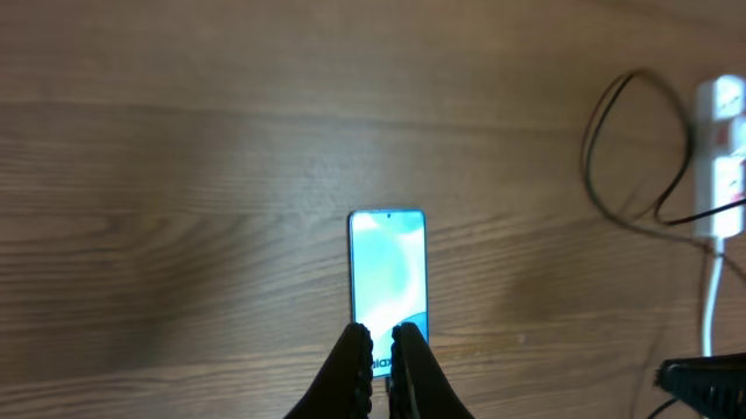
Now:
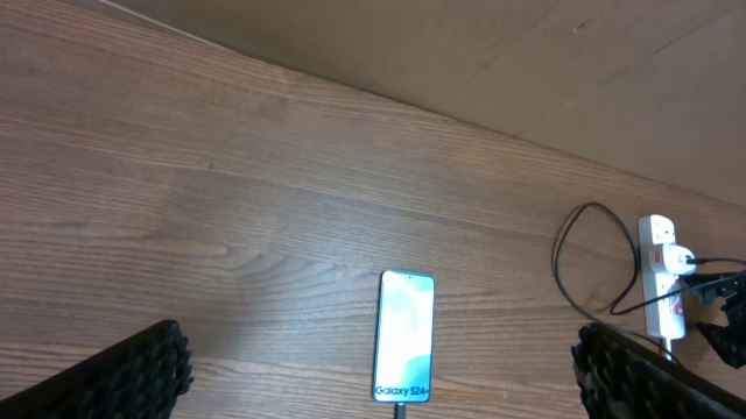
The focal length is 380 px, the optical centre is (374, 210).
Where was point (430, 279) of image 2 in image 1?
[418, 213]
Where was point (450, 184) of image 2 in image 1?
[437, 69]
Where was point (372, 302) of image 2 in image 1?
[340, 256]
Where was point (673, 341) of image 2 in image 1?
[727, 239]
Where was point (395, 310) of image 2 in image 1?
[373, 263]
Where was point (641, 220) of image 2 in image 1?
[702, 86]
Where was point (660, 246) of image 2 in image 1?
[727, 122]
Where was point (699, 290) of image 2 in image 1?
out of view
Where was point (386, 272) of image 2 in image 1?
[355, 214]
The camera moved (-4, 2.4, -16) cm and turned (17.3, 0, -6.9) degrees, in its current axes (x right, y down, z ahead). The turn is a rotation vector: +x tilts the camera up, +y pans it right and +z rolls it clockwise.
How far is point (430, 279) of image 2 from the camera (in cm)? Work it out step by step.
In image 1: (418, 213)
Lens distortion: small
With the camera's turn undone = (418, 213) rotated by (-17.3, 0, 6.9) degrees = (412, 337)
Disparity in y = 337 - 279 = 58 px
Pixels from centre = 337 - 210 = 127 px
Depth = (focal length · move down - pixels from centre · move ahead) / disparity = (380 · 2.4 - 127 · (-16)) / 58 = (912 - (-2032)) / 58 = 2944 / 58 = 50.8 cm
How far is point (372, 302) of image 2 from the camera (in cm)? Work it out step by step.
In image 1: (340, 256)
Lens distortion: small
With the camera's turn undone = (340, 256) rotated by (-17.3, 0, 6.9) degrees = (324, 375)
Disparity in y = 375 - 302 = 73 px
Pixels from centre = 375 - 210 = 165 px
Depth = (focal length · move down - pixels from centre · move ahead) / disparity = (380 · 2.4 - 165 · (-16)) / 73 = (912 - (-2640)) / 73 = 3552 / 73 = 48.7 cm
